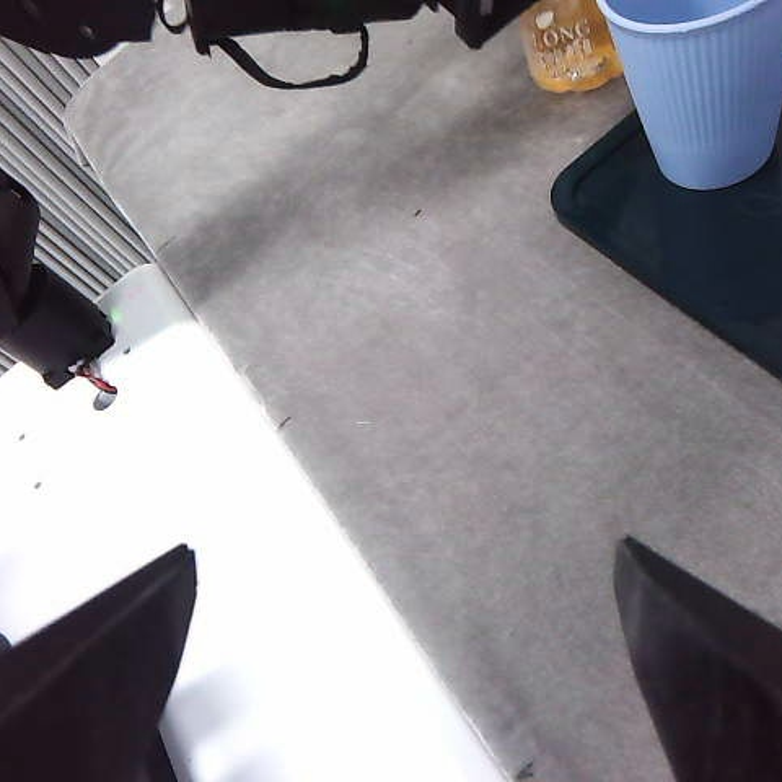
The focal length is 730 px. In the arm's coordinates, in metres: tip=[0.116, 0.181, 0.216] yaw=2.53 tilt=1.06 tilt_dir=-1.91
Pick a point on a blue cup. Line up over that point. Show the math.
Blue cup: at (706, 61)
Where the gripper would land: (635, 759)
Gap right in the image: about 0.089 m
Gap up in the image: about 0.235 m
Image right, in the arm's axes = (cos(yaw), sin(yaw)) = (cos(2.53), sin(2.53)) = (-0.819, 0.574)
Image up, in the arm's axes = (-sin(yaw), cos(yaw)) = (-0.574, -0.819)
Move = gap right * image right + gap up * image up = 0.089 * (-0.819, 0.574) + 0.235 * (-0.574, -0.819) = (-0.208, -0.141) m
Goal = tip + move = (0.116, 0.181) + (-0.208, -0.141) = (-0.092, 0.040) m
Length of the move = sqrt((-0.208)^2 + (-0.141)^2) = 0.251 m
Lined up to begin with (within 0.02 m)? 0.251 >= 0.02, so no
